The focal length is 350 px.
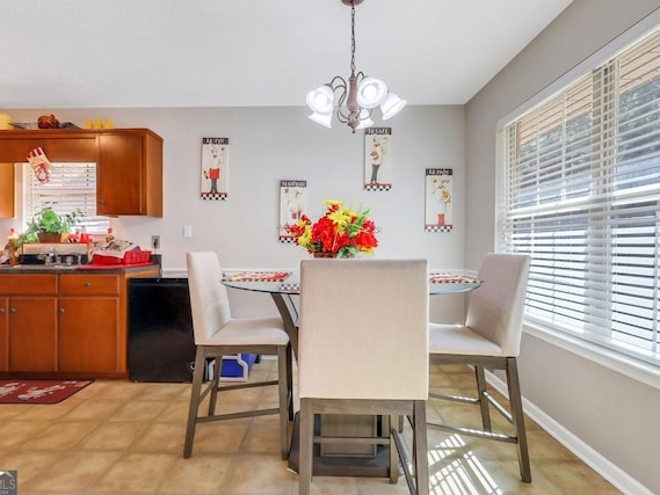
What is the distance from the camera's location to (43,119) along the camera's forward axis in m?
2.87

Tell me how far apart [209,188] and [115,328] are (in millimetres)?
1421

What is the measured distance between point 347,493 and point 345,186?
2.37 m

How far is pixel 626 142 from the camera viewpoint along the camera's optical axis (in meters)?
1.60

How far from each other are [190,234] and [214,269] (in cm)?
136

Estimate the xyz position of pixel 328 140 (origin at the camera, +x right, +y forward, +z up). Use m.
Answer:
(-0.02, 3.22, 0.99)

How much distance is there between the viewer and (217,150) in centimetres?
319

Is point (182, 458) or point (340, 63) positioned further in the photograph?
point (340, 63)

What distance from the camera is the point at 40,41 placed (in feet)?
6.93

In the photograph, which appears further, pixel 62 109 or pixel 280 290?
pixel 62 109

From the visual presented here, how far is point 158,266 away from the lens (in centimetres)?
316

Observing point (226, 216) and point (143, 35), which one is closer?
point (143, 35)

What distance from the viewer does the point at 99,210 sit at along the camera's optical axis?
2.87 m

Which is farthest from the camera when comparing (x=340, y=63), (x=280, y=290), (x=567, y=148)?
(x=340, y=63)

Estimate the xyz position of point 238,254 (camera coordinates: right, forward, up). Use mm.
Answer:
(-867, 3228, -65)

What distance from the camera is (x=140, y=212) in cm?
289

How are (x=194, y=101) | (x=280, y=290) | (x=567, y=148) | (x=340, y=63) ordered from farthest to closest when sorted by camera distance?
(x=194, y=101) → (x=340, y=63) → (x=567, y=148) → (x=280, y=290)

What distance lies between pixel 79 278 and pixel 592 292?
133 inches

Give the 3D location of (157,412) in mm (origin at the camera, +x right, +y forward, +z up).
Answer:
(-1117, 2190, -1061)

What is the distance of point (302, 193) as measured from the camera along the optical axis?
127 inches

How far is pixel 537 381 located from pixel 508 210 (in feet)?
3.88

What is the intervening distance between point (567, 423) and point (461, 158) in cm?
223

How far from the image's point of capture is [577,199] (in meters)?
1.93
